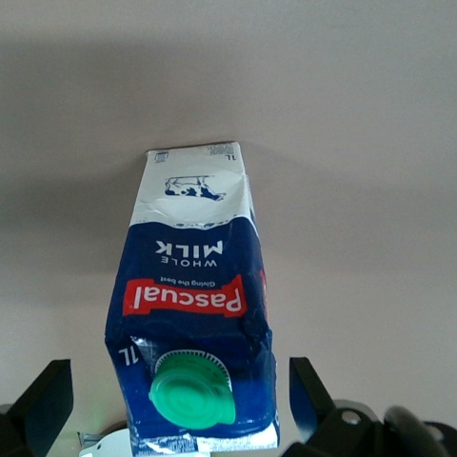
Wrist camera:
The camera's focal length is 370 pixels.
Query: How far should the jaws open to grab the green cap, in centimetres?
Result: 3.2
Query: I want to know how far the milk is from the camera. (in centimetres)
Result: 14.9
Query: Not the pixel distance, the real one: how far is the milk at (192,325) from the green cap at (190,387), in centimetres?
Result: 2.3
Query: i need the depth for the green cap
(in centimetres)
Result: 14.1
